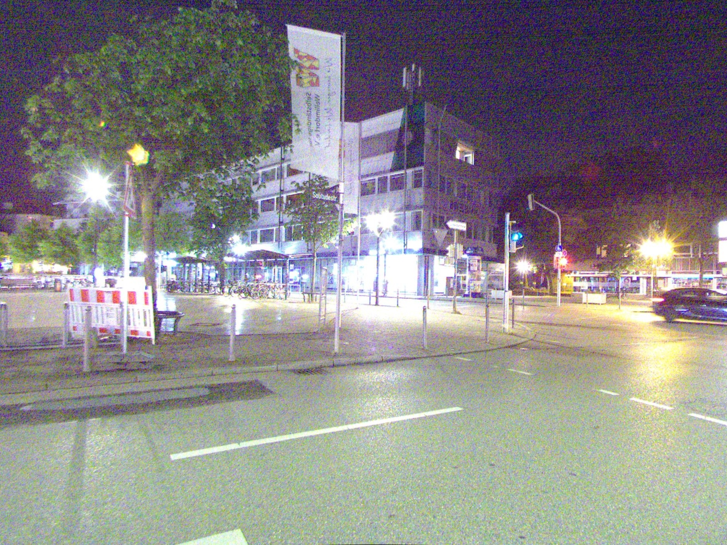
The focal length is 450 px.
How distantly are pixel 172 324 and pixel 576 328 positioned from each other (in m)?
11.8

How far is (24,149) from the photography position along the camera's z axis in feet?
24.5

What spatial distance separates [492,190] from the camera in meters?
47.5

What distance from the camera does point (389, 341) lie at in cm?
1009

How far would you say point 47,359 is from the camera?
7.09 m

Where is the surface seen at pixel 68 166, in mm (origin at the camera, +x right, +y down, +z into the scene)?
(-5631, -1936, 8755)

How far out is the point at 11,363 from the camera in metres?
6.74

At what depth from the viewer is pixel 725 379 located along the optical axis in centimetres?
658

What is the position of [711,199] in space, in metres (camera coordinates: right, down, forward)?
(32.61, -6.58, 40.89)

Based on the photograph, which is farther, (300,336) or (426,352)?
(300,336)

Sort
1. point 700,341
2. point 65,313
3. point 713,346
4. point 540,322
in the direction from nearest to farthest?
point 65,313, point 713,346, point 700,341, point 540,322

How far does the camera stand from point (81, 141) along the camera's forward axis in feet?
29.2

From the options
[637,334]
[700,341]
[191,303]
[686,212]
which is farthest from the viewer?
[686,212]

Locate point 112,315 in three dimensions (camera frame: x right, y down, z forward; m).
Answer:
(-5.01, 0.83, 9.09)

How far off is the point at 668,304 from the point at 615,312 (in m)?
2.61

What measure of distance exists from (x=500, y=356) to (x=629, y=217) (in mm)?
42157

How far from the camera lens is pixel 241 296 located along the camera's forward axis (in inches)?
954

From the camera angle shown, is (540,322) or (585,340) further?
(540,322)

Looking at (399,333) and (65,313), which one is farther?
(399,333)

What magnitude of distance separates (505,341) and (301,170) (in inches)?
243

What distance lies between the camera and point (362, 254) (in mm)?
44534

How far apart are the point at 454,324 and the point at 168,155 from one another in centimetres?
894

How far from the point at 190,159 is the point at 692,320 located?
19.2 m
